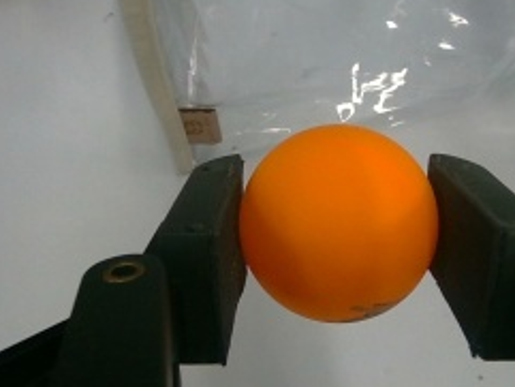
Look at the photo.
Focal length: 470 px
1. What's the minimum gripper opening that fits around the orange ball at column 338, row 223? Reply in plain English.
Measured across, the orange ball at column 338, row 223 comes to 4.2cm.
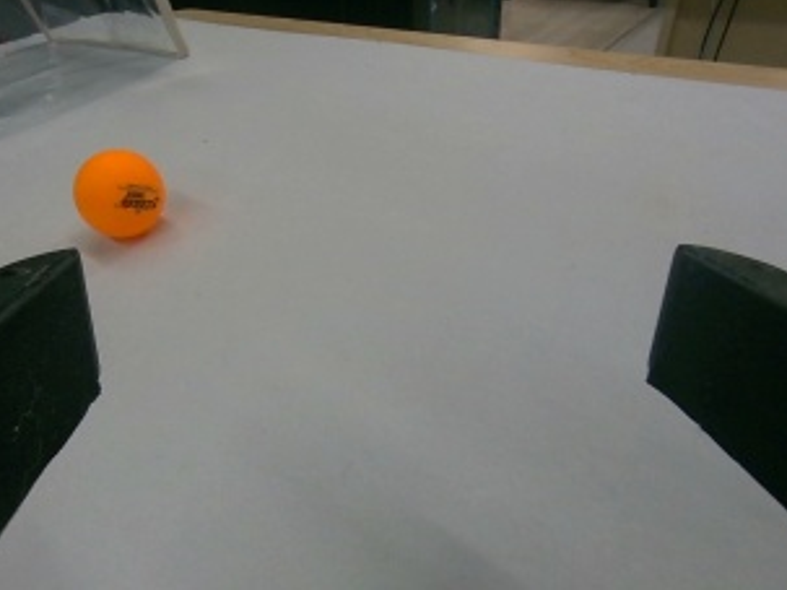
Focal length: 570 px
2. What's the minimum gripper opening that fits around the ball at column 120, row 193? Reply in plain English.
Measured across, the ball at column 120, row 193 comes to 4.0cm.
